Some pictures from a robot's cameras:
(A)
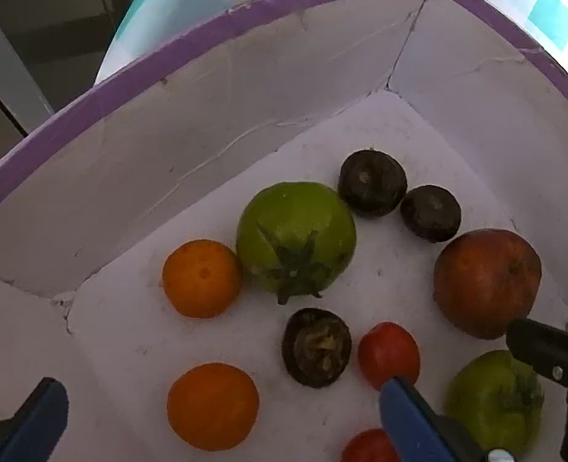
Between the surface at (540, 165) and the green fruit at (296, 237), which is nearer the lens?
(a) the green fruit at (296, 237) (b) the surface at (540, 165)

a

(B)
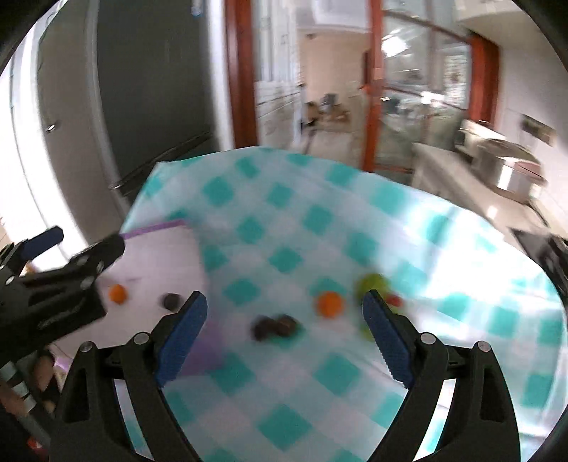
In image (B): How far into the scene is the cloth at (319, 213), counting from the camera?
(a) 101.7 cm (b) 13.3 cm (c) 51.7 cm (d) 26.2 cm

c

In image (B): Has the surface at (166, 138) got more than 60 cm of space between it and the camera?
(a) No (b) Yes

b

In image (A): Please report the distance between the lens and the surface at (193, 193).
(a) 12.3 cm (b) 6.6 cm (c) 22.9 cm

c

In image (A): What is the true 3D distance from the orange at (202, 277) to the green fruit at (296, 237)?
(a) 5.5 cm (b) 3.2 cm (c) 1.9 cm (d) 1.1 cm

a

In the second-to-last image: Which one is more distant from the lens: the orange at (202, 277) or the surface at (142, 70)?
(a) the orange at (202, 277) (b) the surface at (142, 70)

a

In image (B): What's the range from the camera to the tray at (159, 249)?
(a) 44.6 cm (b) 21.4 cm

a

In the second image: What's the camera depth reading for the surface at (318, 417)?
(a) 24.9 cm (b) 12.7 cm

a

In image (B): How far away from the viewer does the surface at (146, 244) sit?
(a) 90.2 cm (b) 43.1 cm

b

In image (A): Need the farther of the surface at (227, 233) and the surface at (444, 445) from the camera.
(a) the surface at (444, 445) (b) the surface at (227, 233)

b

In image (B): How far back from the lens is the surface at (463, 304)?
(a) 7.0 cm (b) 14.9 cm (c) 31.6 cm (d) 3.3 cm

c

